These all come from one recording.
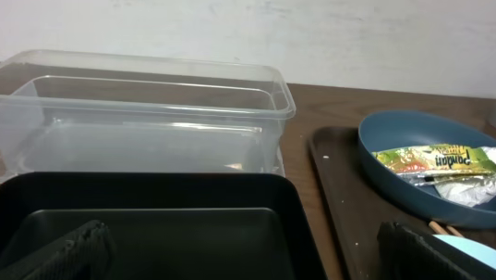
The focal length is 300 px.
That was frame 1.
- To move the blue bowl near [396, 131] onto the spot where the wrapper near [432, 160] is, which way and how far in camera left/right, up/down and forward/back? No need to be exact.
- 0 centimetres to the right; 3 centimetres down; 8 centimetres back
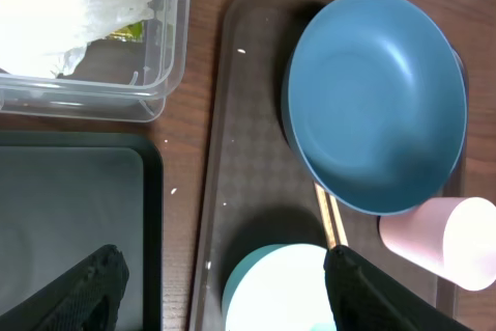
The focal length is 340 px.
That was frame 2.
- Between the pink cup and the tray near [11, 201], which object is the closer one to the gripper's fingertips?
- the tray
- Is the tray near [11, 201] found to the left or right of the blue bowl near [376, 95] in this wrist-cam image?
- left
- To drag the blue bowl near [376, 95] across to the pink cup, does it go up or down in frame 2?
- down
